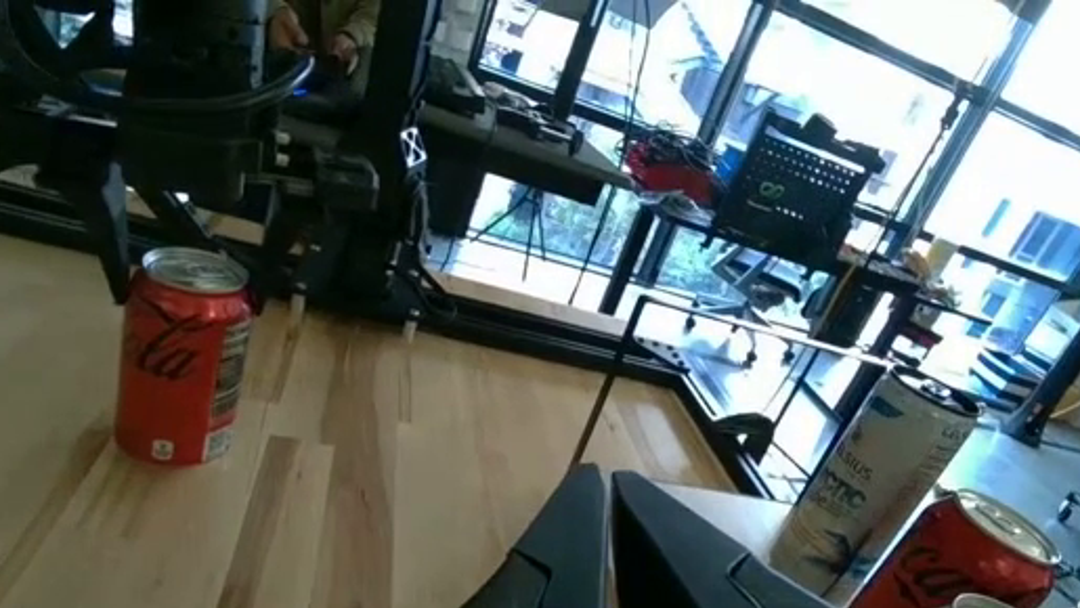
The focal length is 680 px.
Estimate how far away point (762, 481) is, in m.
0.634
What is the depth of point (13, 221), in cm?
58.0
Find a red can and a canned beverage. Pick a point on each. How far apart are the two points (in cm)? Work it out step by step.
Red can: at (189, 311), depth ≈ 36.5 cm
Canned beverage: at (972, 606), depth ≈ 26.4 cm
Difference in the image plane ≈ 38.2 cm
Depth difference = 36.5 - 26.4 = 10.1 cm
Distance = √(difference in the image plane² + depth difference²) = √(38.2² + 10.1²) = 39.5 cm
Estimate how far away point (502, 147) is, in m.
1.064
